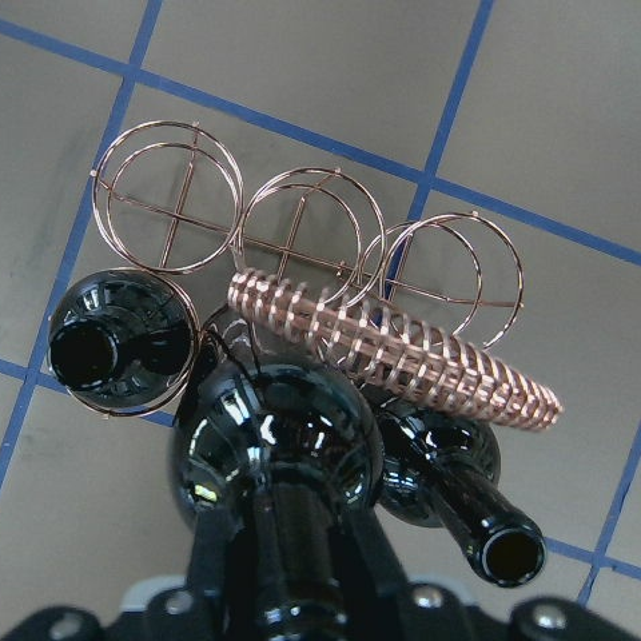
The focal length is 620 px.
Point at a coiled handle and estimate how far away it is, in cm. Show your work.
Position in the image: (397, 353)
Edge pixels: (235, 275), (553, 425)
Apparent span = √((553 - 235)² + (425 - 275)²) = 352 px
Physical span ≈ 9.2 cm
Distance = focal length · physical span / apparent span = 620 · 9.2 / 352 = 16.2 cm
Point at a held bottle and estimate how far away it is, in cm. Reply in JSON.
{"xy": [278, 429], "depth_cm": 18.4}
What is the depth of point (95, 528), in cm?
47.5
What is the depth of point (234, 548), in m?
0.14
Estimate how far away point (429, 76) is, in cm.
46.7
